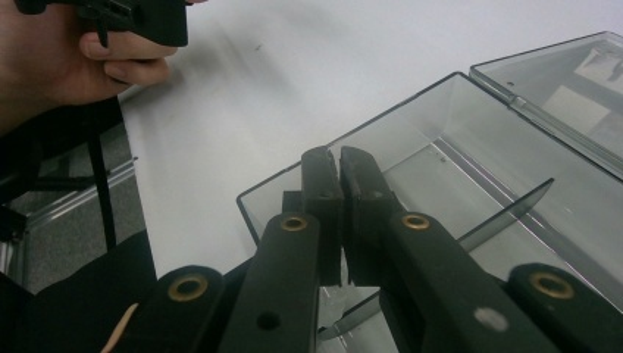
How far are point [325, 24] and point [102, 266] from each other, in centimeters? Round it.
28 centimeters.
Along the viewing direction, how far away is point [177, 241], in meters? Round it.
0.19 meters.
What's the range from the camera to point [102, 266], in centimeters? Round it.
27 centimeters.
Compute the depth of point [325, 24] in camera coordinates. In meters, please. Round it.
0.28 meters.
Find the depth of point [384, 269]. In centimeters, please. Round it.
8 centimeters.
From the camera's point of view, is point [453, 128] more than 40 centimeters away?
No.
